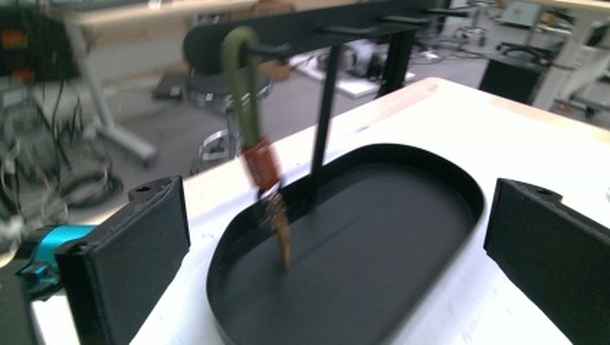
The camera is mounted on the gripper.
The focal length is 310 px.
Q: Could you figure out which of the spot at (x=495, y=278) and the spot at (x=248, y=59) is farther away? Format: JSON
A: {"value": "spot at (x=495, y=278)"}
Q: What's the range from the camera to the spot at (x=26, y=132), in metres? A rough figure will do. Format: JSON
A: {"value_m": 1.2}
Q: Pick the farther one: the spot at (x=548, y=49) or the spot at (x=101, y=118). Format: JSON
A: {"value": "spot at (x=548, y=49)"}
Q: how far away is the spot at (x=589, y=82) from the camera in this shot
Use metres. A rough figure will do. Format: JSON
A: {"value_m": 2.1}
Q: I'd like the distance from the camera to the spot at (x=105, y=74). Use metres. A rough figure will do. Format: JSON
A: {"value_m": 1.5}
